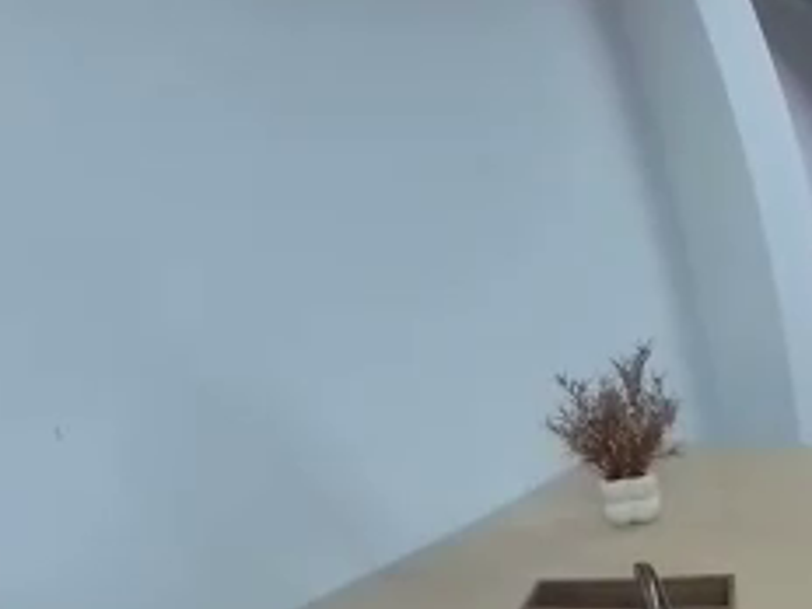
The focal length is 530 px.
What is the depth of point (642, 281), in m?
1.243
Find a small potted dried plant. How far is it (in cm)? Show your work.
Pixel: (610, 418)
Endpoints: (579, 460), (677, 413)
Apparent size = sqrt((677 - 579)^2 + (460 - 413)^2) = 109 px
True size: about 16.1 cm
Depth = focal length * true size / apparent size = 530 * 16.1 / 109 = 78.3 cm
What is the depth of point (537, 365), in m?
1.052
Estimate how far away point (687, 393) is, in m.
1.325
